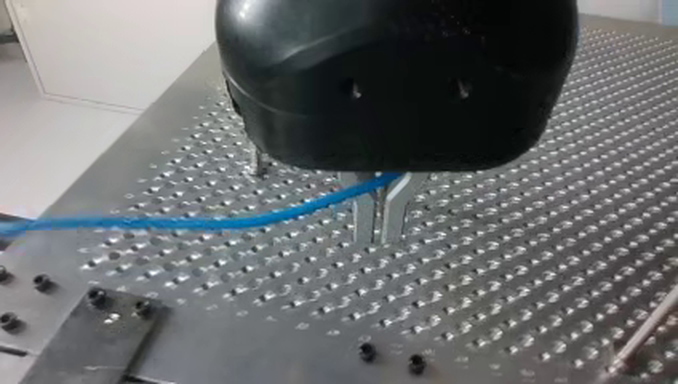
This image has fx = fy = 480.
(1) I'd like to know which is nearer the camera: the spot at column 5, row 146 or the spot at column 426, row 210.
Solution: The spot at column 426, row 210 is nearer.
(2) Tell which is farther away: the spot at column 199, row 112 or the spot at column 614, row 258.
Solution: I think the spot at column 199, row 112.
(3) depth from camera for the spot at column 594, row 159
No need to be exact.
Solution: 0.47 metres.
